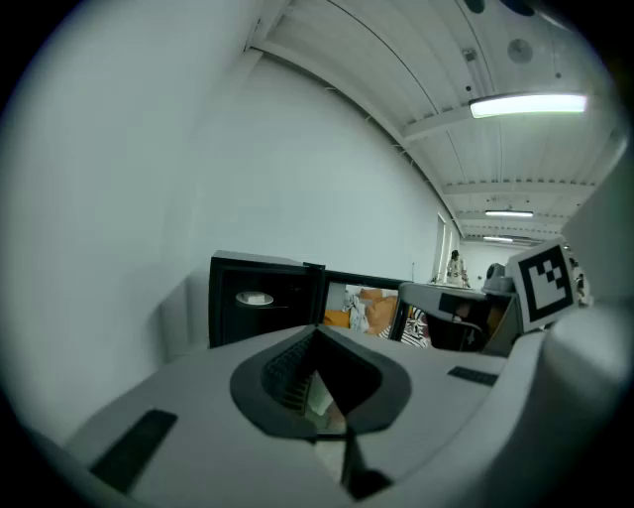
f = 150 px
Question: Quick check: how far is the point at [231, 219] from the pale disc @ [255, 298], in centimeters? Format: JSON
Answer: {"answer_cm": 49.2}

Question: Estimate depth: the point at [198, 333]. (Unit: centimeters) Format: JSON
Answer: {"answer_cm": 69.7}

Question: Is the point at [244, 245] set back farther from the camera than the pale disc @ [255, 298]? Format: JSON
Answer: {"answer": true}

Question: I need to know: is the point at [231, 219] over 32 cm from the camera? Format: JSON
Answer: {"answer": true}

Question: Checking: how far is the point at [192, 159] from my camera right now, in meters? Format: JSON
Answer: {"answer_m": 0.591}

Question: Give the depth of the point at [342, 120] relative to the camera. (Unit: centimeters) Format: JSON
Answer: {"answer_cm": 110.2}

